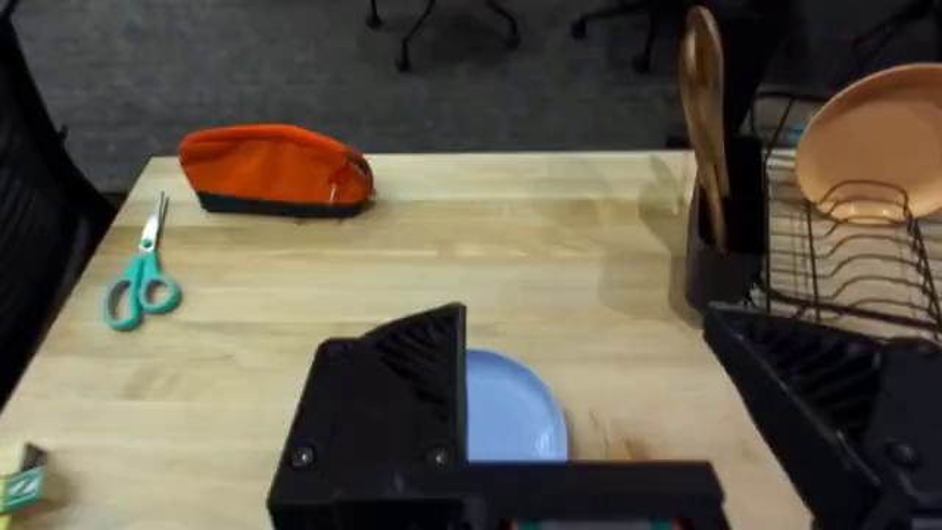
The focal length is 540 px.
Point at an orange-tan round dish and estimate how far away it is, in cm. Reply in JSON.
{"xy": [869, 159], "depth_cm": 57.9}
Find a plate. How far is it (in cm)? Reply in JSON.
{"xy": [515, 412], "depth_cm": 49.0}
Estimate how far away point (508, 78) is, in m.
2.31
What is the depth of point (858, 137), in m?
0.57
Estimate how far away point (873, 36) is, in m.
2.29
